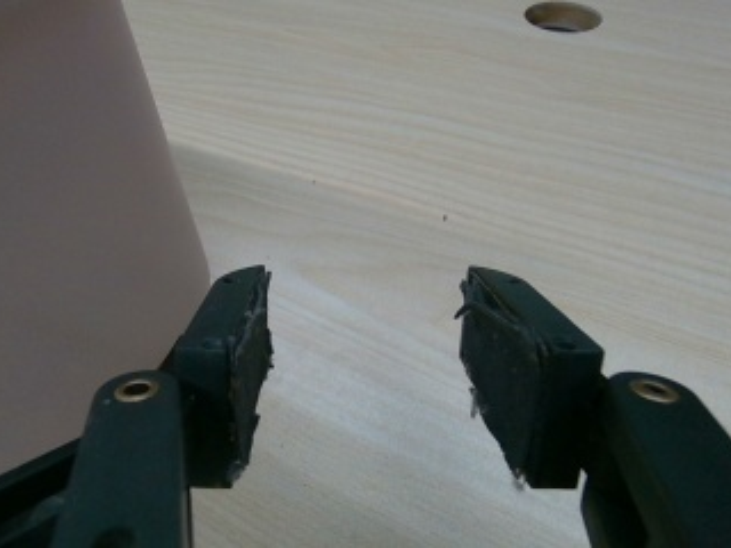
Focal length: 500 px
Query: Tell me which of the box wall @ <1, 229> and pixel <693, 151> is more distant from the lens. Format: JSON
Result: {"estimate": "pixel <693, 151>"}
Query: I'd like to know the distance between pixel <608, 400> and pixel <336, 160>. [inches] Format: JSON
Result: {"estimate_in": 7.9}
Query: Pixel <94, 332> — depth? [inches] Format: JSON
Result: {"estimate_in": 5.3}
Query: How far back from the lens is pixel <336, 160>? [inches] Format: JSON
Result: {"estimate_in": 9.8}
